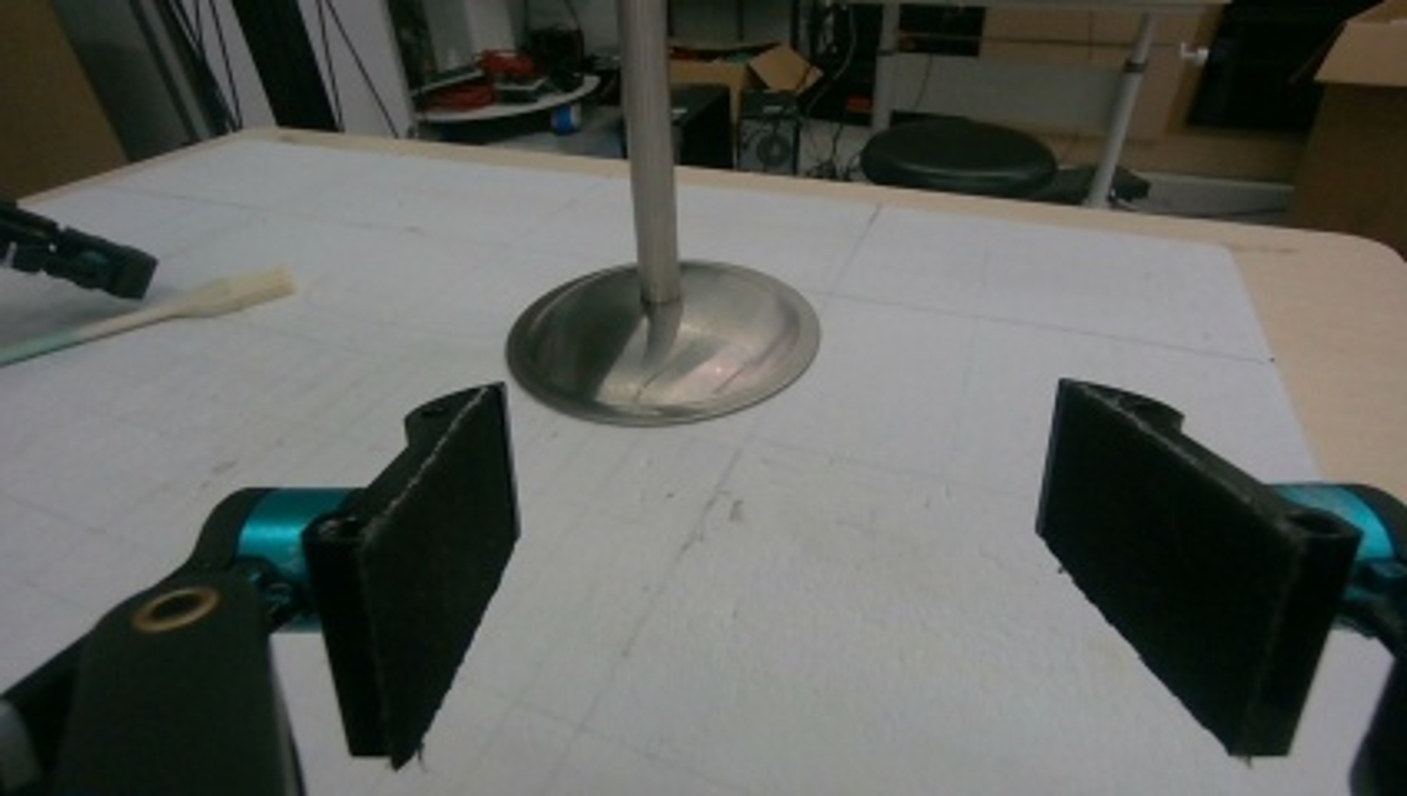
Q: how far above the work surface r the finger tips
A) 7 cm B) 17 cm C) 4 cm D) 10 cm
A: D) 10 cm
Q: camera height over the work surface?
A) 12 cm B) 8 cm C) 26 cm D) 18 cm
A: D) 18 cm
